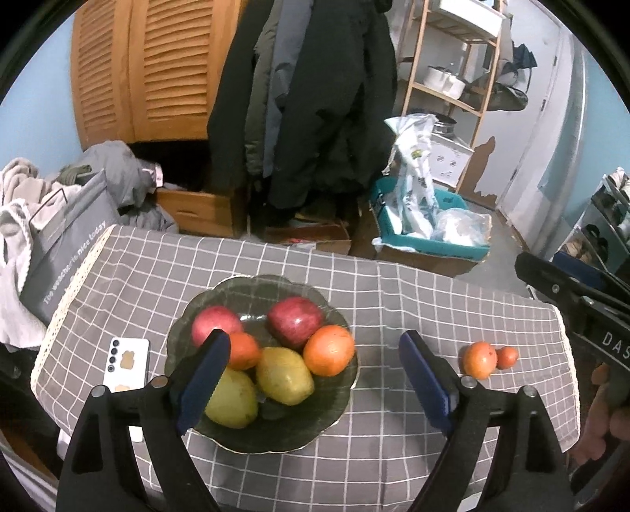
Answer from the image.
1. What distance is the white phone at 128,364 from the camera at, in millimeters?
247 mm
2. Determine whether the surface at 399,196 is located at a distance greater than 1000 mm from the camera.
no
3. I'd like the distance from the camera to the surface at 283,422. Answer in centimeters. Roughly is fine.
25 cm
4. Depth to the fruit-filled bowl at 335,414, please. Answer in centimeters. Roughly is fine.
23 cm
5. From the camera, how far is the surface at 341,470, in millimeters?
211 mm
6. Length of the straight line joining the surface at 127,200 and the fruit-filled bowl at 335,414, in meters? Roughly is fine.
0.77 m
